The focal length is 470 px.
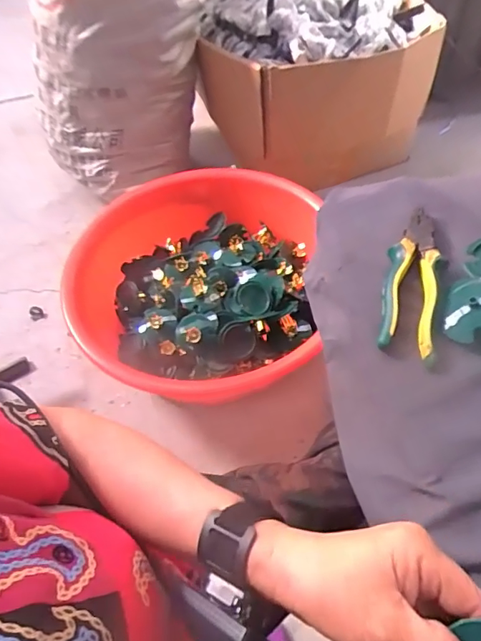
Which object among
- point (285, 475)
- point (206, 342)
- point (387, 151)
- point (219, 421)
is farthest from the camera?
point (387, 151)

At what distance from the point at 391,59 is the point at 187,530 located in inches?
41.31

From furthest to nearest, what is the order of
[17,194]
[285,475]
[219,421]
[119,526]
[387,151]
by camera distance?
[17,194], [387,151], [219,421], [285,475], [119,526]

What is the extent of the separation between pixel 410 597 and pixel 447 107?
1727 millimetres

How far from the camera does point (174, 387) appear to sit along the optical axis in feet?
2.604

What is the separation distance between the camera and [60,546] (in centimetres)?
27.6

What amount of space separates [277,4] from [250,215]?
17.67 inches

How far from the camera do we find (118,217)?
1.047 meters

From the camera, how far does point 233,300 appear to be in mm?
927

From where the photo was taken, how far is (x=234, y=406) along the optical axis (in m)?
1.002

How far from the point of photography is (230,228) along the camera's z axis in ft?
3.696

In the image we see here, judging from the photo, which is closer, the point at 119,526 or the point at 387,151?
the point at 119,526

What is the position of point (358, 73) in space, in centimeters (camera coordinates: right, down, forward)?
(25.2, -52.9, 100.3)

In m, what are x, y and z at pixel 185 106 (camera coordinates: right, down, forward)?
(-0.143, -0.559, 1.223)

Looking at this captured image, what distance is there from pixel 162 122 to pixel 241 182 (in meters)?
0.264

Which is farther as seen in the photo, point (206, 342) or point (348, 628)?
point (206, 342)

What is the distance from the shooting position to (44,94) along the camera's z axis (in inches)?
43.02

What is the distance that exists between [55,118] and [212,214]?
1.464ft

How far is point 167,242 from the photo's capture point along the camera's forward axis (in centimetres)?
111.7

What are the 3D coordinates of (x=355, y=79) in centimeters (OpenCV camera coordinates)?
(24.9, -52.4, 101.7)

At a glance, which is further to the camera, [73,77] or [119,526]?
[73,77]

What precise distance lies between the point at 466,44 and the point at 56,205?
127.8 cm

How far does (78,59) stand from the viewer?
0.986 metres
